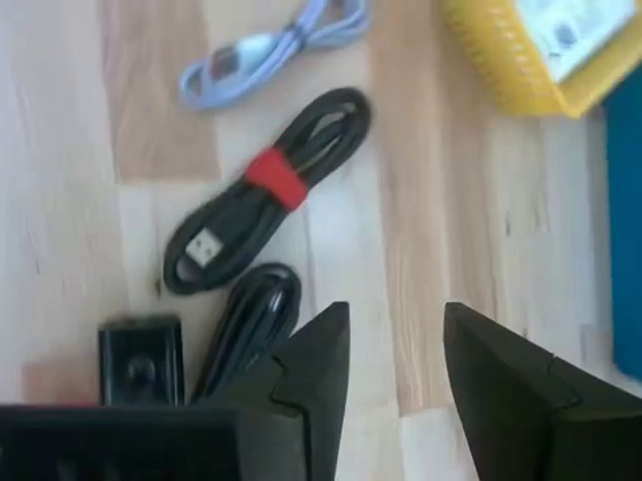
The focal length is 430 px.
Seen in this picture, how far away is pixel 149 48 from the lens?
0.212 metres

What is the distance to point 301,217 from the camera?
23.5 cm

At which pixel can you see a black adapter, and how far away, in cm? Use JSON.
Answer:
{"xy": [142, 361], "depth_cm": 18.1}

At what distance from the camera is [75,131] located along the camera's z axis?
0.202 metres

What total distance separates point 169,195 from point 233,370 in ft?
0.287

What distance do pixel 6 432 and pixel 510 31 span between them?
0.850 ft

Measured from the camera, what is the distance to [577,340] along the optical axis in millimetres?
302

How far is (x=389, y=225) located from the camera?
252 millimetres

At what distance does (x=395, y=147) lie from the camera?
0.253 metres

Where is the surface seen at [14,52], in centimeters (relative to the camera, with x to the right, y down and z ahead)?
(-12.9, -7.9, 19.5)

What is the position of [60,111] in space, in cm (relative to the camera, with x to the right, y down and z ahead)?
(-11.3, -5.6, 20.0)

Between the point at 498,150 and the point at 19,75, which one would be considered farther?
the point at 498,150

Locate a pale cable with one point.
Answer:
(276, 48)

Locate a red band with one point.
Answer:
[269,187]

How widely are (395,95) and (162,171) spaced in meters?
0.136

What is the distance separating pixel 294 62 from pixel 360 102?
45mm

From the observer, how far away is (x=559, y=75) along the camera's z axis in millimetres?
244

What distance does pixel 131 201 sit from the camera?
0.209 meters

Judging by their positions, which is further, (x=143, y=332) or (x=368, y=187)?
(x=368, y=187)

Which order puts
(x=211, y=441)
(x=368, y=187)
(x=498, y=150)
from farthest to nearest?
(x=498, y=150) → (x=368, y=187) → (x=211, y=441)
